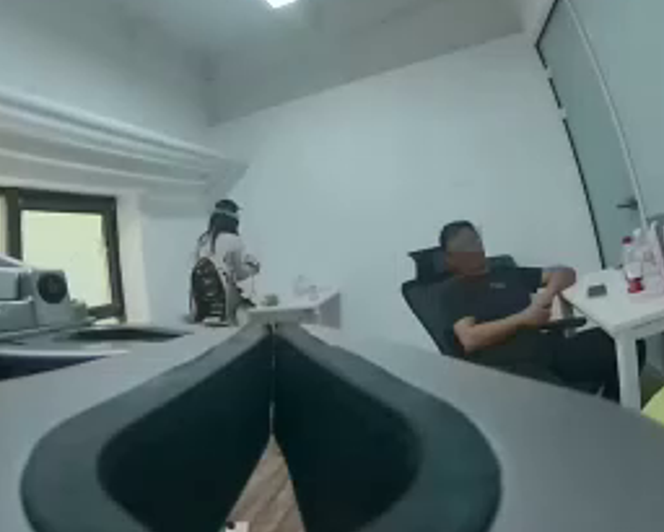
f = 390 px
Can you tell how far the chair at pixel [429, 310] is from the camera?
The camera is 197.7 cm from the chair at pixel [429, 310].
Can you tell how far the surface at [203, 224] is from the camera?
The camera is 357.3 cm from the surface at [203, 224].
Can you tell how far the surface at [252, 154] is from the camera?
The camera is 355.1 cm from the surface at [252, 154].
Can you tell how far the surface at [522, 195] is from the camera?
The camera is 291.2 cm from the surface at [522, 195].
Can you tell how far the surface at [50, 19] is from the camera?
The camera is 183.4 cm from the surface at [50, 19].
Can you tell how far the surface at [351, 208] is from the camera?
The camera is 333.4 cm from the surface at [351, 208].
